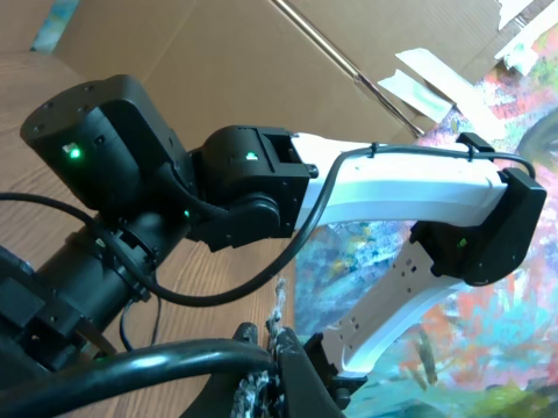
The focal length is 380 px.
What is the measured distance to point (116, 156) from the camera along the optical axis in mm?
221

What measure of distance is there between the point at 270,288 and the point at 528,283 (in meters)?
0.780

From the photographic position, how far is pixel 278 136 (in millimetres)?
286

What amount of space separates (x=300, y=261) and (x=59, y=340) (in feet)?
3.050

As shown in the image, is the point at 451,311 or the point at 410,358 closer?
the point at 451,311

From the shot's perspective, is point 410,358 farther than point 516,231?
Yes

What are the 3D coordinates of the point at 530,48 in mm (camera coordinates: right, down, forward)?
(552, -353, 832)

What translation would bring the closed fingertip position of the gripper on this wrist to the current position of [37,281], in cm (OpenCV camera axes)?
(-12.7, 0.5, 10.4)

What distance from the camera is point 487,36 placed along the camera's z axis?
825mm

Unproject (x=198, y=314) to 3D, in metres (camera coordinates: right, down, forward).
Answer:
(-0.132, 0.172, 0.614)

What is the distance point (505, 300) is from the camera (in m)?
1.111

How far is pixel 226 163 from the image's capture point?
0.820ft

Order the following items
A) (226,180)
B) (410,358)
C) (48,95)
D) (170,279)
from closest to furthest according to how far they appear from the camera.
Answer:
(226,180)
(170,279)
(48,95)
(410,358)

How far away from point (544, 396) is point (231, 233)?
1479 millimetres

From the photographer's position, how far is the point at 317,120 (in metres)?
0.918

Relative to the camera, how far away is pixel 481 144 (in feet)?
1.202

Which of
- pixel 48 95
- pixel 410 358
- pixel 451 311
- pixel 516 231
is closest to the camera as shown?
pixel 516 231

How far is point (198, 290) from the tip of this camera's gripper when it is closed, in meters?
0.587

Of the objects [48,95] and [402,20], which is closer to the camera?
[48,95]

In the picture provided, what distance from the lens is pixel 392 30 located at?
2.724 feet

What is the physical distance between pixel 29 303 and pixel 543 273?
1.244m

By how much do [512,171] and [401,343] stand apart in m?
1.009

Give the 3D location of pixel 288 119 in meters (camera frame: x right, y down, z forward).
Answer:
(0.023, -0.219, 0.921)

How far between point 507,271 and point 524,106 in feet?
2.323

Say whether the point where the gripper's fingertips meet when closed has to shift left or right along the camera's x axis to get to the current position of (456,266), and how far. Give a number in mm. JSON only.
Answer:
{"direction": "right", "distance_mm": 169}

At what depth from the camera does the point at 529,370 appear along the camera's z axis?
1212mm

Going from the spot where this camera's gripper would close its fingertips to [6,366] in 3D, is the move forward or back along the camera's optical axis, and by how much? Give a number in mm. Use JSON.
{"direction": "forward", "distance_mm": 82}
